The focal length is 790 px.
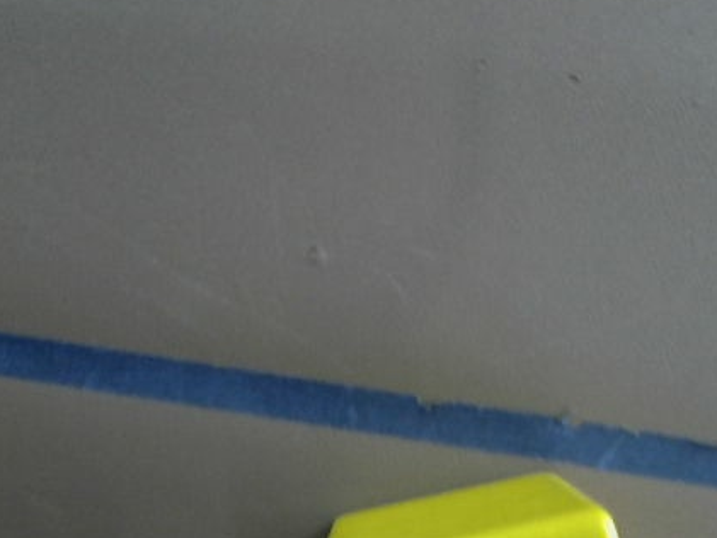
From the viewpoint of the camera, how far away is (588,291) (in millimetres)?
175

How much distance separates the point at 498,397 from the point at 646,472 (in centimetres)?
3.6

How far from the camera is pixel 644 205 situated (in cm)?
17.6

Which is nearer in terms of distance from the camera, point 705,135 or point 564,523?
point 564,523

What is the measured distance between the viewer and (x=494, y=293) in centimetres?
17.6

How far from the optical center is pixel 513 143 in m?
0.18

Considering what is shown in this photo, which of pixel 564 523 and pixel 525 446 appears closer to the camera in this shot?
pixel 564 523

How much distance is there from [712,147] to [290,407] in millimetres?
111

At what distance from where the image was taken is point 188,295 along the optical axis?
180mm

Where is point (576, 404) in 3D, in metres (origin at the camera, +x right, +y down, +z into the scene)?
(0.048, 0.030, 0.173)

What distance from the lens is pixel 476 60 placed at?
0.595ft

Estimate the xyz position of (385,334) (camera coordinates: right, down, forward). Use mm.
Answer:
(6, 15, 177)

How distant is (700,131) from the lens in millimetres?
177

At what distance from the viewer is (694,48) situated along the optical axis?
179mm

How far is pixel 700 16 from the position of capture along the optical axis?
18.0 centimetres

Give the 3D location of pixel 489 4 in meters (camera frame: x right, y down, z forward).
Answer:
(0.030, -0.061, 0.182)

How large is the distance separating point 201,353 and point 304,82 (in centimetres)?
6.6

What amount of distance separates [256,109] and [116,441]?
0.08 m

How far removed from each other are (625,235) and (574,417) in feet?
0.14

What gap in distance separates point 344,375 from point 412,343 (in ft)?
0.06

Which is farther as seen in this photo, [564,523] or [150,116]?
[150,116]
